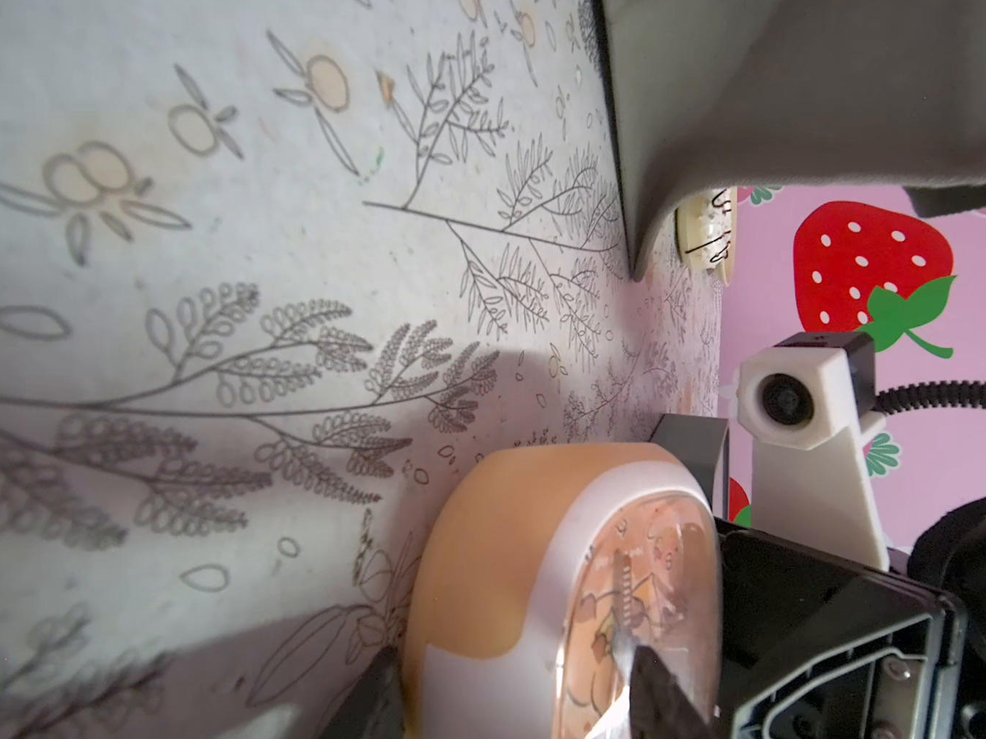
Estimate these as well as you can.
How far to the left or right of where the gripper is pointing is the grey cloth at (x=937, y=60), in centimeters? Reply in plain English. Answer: Seen from the wrist camera, the grey cloth at (x=937, y=60) is offset from the fingertips by 14.4 centimeters to the right.
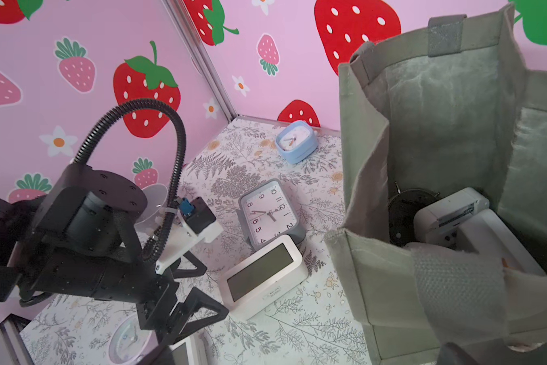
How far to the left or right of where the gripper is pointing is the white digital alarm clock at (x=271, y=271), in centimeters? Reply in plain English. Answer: Seen from the wrist camera, the white digital alarm clock at (x=271, y=271) is offset from the fingertips by 5.8 centimeters to the left.
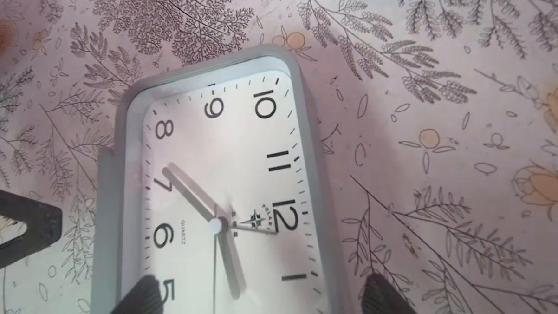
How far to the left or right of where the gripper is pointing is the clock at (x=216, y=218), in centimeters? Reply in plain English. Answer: Seen from the wrist camera, the clock at (x=216, y=218) is offset from the fingertips by 2.2 centimeters to the left.
